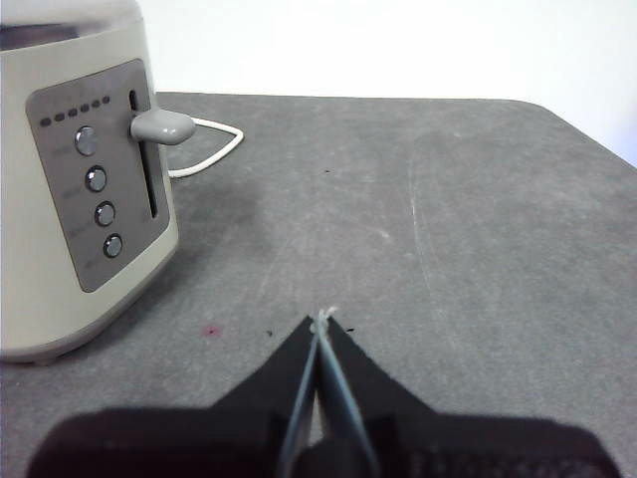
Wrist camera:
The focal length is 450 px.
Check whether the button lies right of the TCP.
No.
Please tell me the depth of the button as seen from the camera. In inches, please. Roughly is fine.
9
